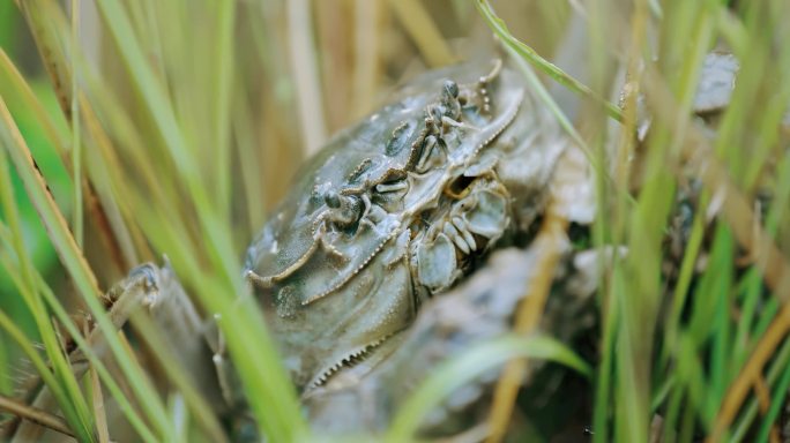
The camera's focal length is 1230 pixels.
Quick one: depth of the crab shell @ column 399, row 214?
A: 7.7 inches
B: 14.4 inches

A

